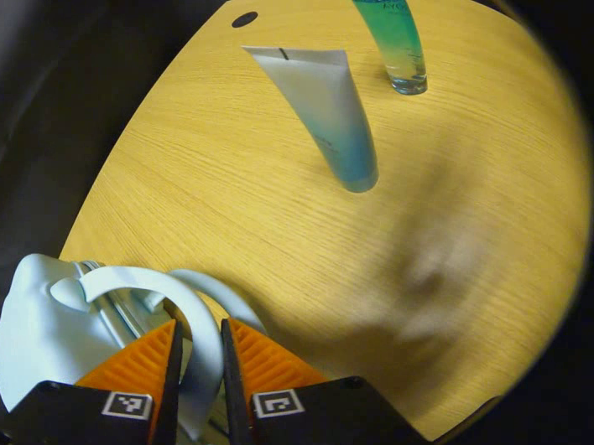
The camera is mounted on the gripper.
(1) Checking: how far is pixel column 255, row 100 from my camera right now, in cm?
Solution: Approximately 27.2 cm.
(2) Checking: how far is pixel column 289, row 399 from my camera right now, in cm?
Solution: Approximately 6.9 cm.
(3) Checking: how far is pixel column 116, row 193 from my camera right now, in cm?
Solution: Approximately 33.3 cm.
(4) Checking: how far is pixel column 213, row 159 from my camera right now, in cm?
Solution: Approximately 27.0 cm.
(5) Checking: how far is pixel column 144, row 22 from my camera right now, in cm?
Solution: Approximately 30.3 cm.
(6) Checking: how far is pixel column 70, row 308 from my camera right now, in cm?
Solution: Approximately 11.8 cm.
